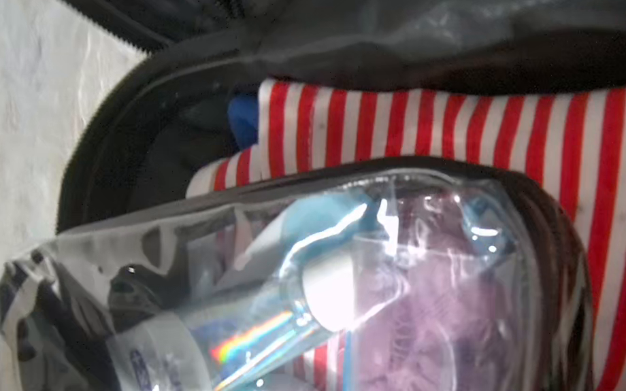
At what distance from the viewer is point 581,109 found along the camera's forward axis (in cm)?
11.0

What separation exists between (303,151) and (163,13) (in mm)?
97

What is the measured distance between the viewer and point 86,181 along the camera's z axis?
196 millimetres

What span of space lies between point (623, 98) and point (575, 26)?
2.2 cm

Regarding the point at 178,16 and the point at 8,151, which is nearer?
the point at 178,16

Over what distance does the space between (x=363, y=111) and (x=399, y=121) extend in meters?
0.012

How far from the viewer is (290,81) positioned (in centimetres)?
15.8

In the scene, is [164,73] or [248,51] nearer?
[248,51]

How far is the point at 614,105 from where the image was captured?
10.4 cm

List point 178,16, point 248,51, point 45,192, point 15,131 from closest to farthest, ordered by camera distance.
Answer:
1. point 248,51
2. point 178,16
3. point 45,192
4. point 15,131

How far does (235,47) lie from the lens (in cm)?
16.2

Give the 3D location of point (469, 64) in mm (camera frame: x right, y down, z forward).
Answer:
(42, -33, 121)

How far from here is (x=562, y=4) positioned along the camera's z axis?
0.323ft

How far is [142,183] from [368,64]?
0.109 m

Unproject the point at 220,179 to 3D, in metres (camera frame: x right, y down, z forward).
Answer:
(-0.032, -0.004, 0.186)

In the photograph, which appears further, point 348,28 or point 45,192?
point 45,192

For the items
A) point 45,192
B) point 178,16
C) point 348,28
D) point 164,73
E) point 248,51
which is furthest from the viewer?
point 45,192

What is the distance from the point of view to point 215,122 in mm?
190

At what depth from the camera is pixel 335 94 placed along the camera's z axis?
0.150m

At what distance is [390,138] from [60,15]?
0.398 meters

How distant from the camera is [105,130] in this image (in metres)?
0.192

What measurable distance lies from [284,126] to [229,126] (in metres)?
0.040

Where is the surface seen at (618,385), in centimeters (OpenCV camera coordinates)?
(7.5, 4.4, 9.6)
